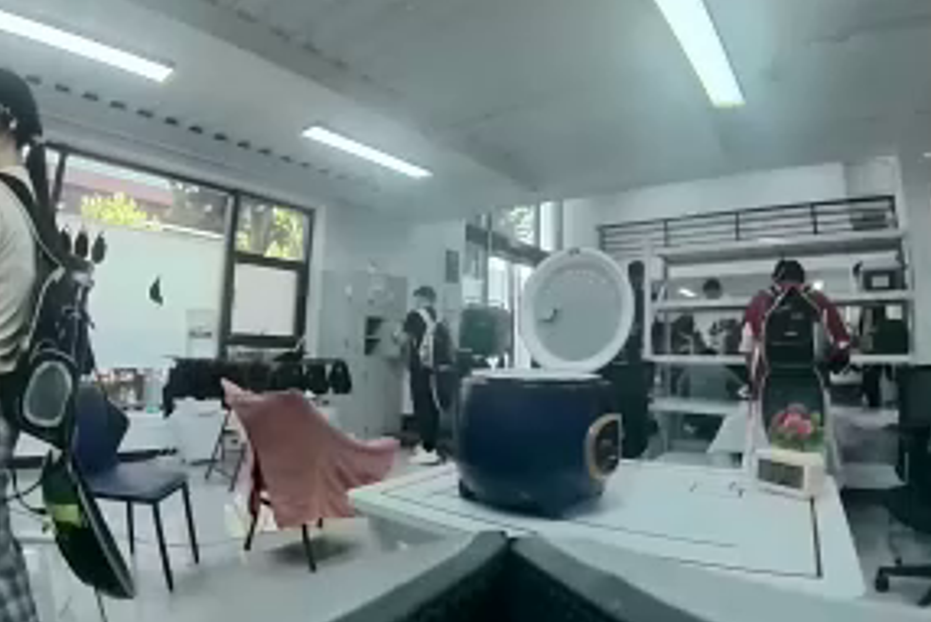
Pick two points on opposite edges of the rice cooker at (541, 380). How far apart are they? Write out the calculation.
True span ≈ 22.3 cm
Edge pixels: (477, 374), (613, 387)
Apparent span = sqrt((613 - 477)^2 + (387 - 374)^2) = 137 px
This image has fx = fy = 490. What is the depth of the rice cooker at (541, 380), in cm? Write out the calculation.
Distance = focal length * true span / apparent span = 490 * 22.3 / 137 = 79.8 cm
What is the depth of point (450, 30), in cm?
264.4
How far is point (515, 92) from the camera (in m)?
3.385
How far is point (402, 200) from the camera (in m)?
5.452
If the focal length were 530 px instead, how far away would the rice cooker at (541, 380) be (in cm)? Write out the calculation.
Distance = focal length * true span / apparent span = 530 * 22.3 / 137 = 86.3 cm
